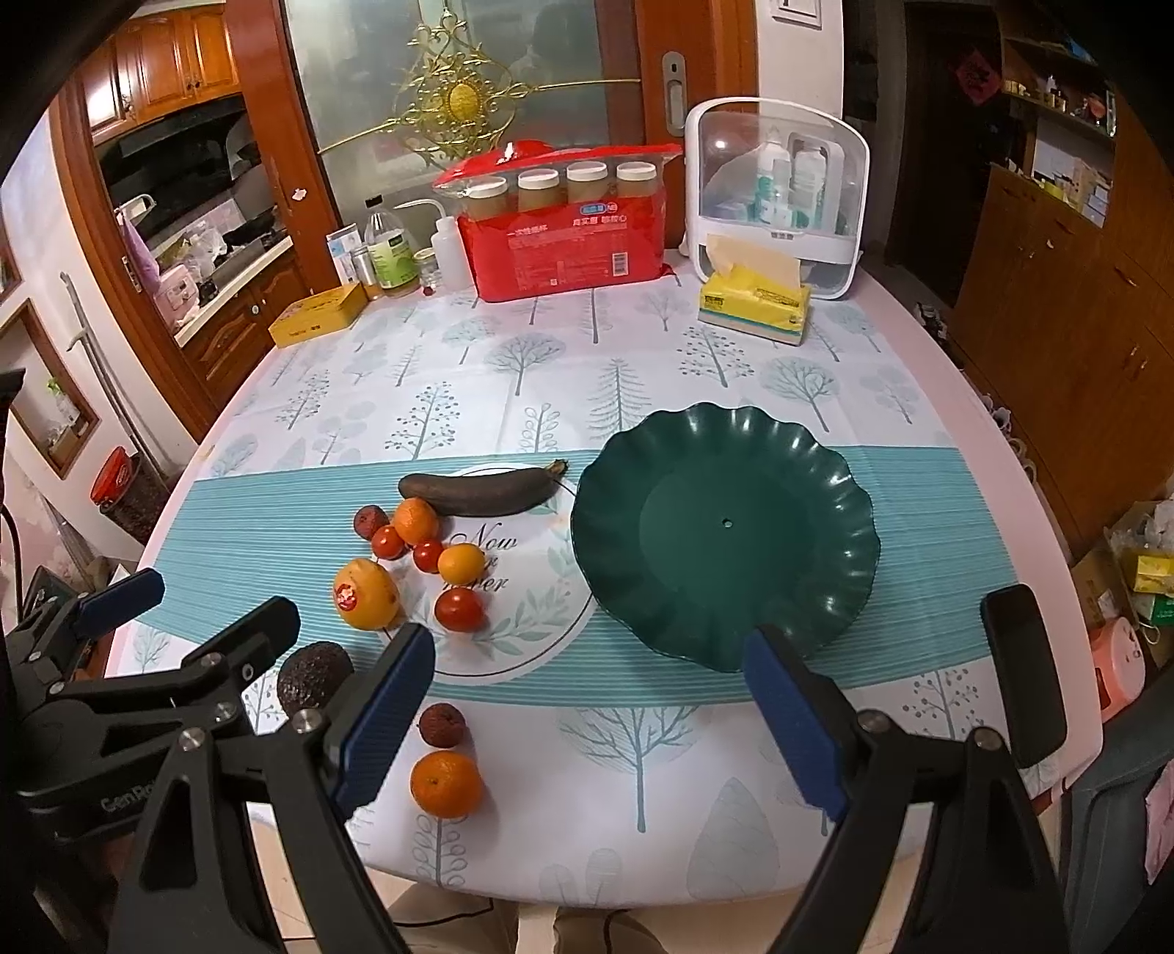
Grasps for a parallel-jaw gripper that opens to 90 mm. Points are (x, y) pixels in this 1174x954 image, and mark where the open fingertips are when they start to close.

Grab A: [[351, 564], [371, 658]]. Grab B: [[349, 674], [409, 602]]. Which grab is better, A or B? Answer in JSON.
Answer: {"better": "A", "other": "slips"}

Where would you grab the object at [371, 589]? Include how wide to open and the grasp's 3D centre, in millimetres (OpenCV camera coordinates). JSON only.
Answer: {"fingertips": [[343, 636], [401, 567]], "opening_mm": 73, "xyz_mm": [-166, 74, 309]}

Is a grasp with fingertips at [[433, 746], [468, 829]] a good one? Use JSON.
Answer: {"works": false, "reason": "blocked"}

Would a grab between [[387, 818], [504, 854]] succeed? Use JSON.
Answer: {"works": false, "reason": "misses"}

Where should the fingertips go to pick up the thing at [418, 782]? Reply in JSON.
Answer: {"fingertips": [[408, 784], [501, 796]]}

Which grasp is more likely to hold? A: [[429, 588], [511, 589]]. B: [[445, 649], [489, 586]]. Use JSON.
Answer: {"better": "B", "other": "slips"}

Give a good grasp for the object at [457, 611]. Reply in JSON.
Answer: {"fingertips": [[442, 649], [489, 585]]}

